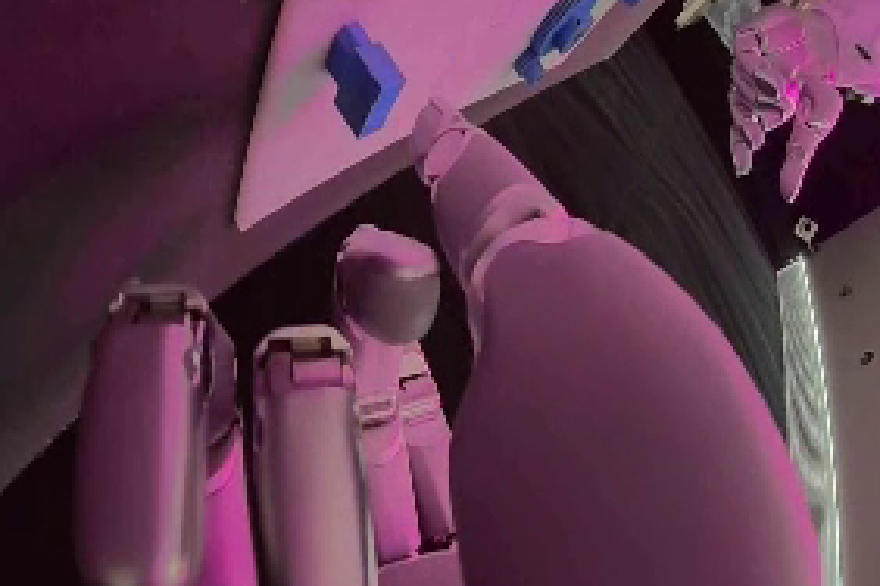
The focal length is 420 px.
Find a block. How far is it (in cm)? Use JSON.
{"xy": [363, 76], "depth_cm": 12.1}
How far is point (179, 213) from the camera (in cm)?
13.1
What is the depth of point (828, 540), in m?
1.247
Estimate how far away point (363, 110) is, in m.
0.125
